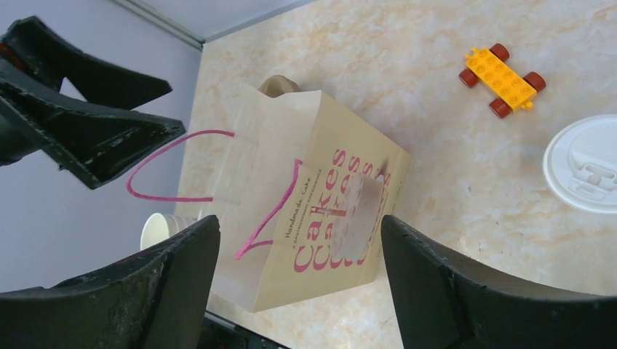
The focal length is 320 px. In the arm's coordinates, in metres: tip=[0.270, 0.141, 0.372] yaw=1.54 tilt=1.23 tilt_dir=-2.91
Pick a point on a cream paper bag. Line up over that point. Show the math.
Cream paper bag: pixel (294, 126)
Where the gripper would land: (459, 250)
Offset right in the picture ~ -0.075 m
Offset up in the picture ~ 0.101 m
Picture right, in the arm's axes = (cos(yaw), sin(yaw)) = (cos(1.54), sin(1.54)) = (0.031, 1.000)
Picture up, in the arm's axes = (-sin(yaw), cos(yaw)) = (-1.000, 0.031)
Move = offset right * picture right + offset up * picture up = -0.075 * (0.031, 1.000) + 0.101 * (-1.000, 0.031) = (-0.103, -0.072) m
Goal = tip + move = (0.270, 0.141) + (-0.103, -0.072) = (0.167, 0.069) m
Distance to move = sqrt((-0.103)**2 + (-0.072)**2) = 0.126 m
Lined up before the move (within 0.02 m)? 0.126 >= 0.02, so no
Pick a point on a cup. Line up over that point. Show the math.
Cup: pixel (164, 225)
Where the gripper would land: (459, 250)
Offset right in the picture ~ -0.388 m
Offset up in the picture ~ 0.041 m
Picture right, in the arm's axes = (cos(yaw), sin(yaw)) = (cos(1.54), sin(1.54)) = (0.031, 1.000)
Picture up, in the arm's axes = (-sin(yaw), cos(yaw)) = (-1.000, 0.031)
Move = offset right * picture right + offset up * picture up = -0.388 * (0.031, 1.000) + 0.041 * (-1.000, 0.031) = (-0.053, -0.387) m
Goal = tip + move = (0.270, 0.141) + (-0.053, -0.387) = (0.217, -0.246) m
Distance to move = sqrt((-0.053)**2 + (-0.387)**2) = 0.391 m
Lined up before the move (within 0.02 m)? 0.391 >= 0.02, so no
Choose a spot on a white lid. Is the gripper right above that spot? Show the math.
White lid: pixel (579, 163)
Where the gripper would land: (459, 250)
Offset right in the picture ~ 0.132 m
Offset up in the picture ~ 0.066 m
Picture right, in the arm's axes = (cos(yaw), sin(yaw)) = (cos(1.54), sin(1.54)) = (0.031, 1.000)
Picture up, in the arm's axes = (-sin(yaw), cos(yaw)) = (-1.000, 0.031)
Move = offset right * picture right + offset up * picture up = 0.132 * (0.031, 1.000) + 0.066 * (-1.000, 0.031) = (-0.062, 0.134) m
Goal = tip + move = (0.270, 0.141) + (-0.062, 0.134) = (0.208, 0.275) m
Distance to move = sqrt((-0.062)**2 + 0.134**2) = 0.148 m
Lined up (within 0.02 m)? 0.148 >= 0.02, so no
